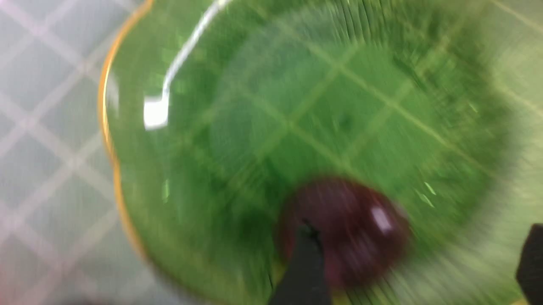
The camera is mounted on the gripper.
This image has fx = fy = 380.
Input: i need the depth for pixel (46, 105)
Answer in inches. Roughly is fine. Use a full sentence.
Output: Seen from the camera, pixel (46, 105) lies at a depth of 9in.
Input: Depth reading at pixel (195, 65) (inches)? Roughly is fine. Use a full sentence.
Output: Along the camera's viewing axis, pixel (195, 65) is 9in out.
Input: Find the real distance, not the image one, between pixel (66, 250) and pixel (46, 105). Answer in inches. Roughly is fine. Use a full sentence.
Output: Measured point to point, pixel (66, 250) and pixel (46, 105) are 4in apart.
